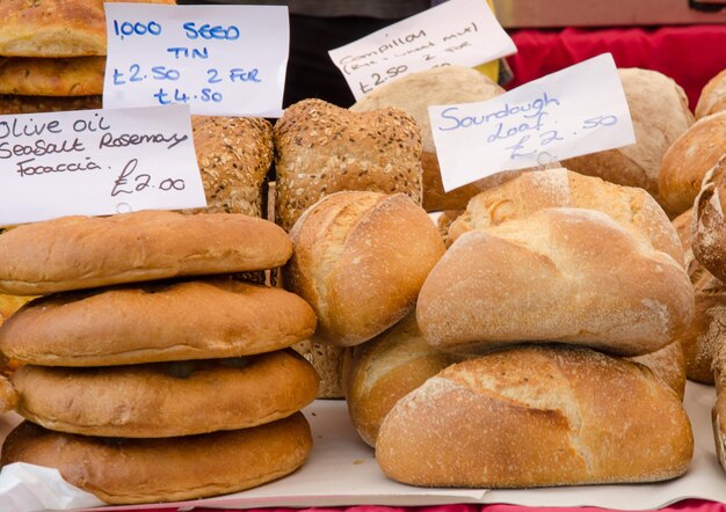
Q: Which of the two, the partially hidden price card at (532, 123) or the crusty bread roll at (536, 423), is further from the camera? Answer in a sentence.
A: The partially hidden price card is deeper.
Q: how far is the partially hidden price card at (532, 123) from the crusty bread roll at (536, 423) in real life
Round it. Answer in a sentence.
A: The distance is about 31 cm.
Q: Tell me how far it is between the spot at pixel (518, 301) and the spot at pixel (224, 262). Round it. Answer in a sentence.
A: I get 21 cm.
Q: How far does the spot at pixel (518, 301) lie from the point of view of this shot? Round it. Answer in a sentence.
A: I'd say 104 cm.
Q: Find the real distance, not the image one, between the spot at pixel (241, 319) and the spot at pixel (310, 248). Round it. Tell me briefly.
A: Somewhere around 12 cm.
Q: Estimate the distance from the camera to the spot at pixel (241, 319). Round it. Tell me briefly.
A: 105 cm, roughly.
